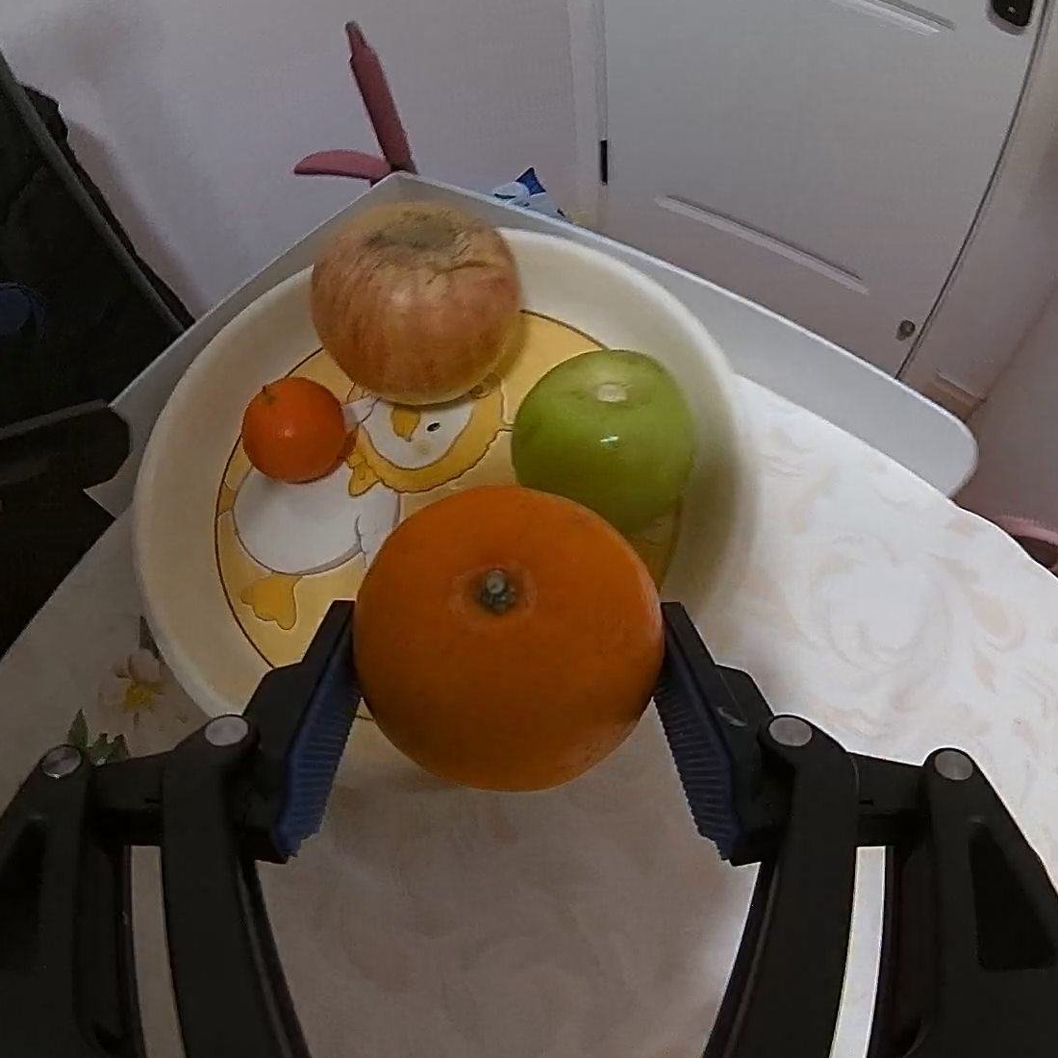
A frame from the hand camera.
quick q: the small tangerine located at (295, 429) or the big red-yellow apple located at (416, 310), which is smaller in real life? the small tangerine
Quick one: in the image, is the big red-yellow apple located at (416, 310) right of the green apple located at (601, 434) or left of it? left
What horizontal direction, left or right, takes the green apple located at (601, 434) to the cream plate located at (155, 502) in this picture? left
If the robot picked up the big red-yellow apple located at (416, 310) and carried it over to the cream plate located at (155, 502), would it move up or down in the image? down
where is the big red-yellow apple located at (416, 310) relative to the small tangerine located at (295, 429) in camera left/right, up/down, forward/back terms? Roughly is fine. 41 mm to the right, 32 mm up, 17 mm back
